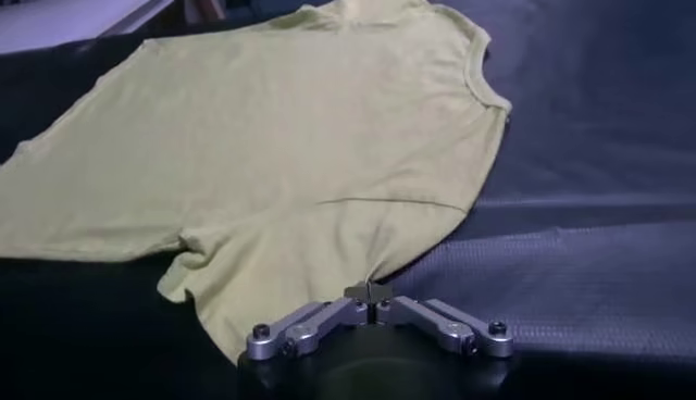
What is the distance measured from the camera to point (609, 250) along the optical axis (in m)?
0.237

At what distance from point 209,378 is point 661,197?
1.110 feet

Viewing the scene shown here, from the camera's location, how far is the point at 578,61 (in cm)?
38.2

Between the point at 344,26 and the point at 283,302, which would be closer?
the point at 283,302

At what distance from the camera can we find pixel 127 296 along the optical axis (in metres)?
0.283

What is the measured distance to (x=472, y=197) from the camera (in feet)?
0.924

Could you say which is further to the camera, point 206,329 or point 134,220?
point 134,220

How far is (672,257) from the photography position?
0.227m

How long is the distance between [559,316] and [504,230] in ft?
0.224

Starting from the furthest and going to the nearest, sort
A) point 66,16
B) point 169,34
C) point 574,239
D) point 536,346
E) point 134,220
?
point 66,16 → point 169,34 → point 134,220 → point 574,239 → point 536,346

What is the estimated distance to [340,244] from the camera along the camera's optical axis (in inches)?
10.78

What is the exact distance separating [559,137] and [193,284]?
328mm

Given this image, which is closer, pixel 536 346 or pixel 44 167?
pixel 536 346

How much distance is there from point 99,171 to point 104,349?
0.740 feet

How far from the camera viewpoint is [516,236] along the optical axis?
256mm

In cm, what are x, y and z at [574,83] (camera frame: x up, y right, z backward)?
(12.5, 22.7, -35.8)

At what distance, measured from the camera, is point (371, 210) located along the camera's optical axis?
290 millimetres

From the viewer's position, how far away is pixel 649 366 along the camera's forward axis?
0.191 meters

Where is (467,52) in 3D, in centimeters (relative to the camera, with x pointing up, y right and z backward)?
(18.2, 13.8, -42.0)

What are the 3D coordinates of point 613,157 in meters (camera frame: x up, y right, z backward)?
(0.040, 0.214, -0.288)

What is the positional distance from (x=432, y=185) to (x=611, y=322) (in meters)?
0.150

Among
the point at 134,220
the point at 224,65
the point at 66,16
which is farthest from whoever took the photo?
the point at 66,16

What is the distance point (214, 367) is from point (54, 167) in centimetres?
35.2
